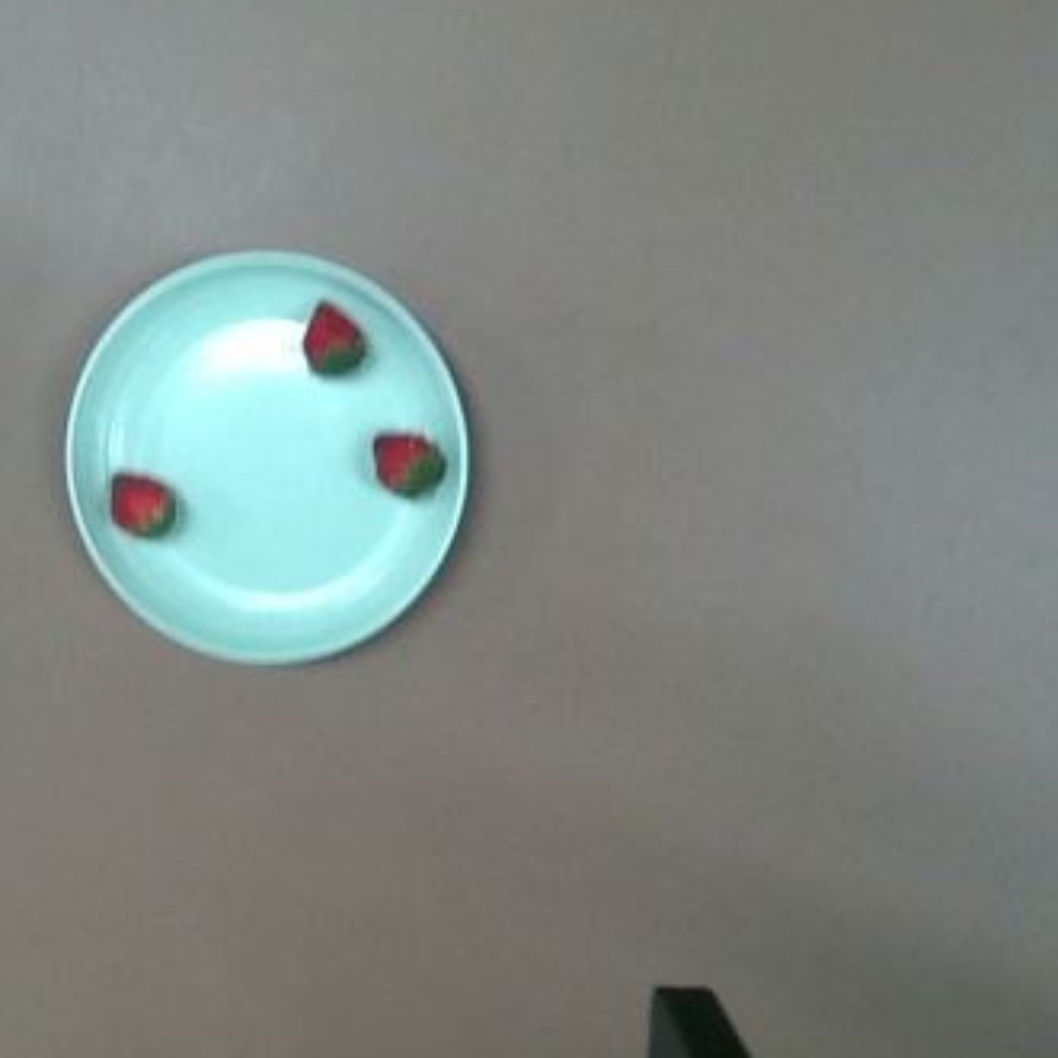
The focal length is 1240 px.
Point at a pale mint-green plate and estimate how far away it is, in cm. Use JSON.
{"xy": [286, 560], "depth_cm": 63.5}
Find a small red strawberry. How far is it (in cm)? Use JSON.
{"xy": [145, 503], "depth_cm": 61.1}
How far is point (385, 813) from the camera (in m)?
0.655
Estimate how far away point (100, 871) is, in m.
0.672
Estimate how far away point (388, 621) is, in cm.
61.2
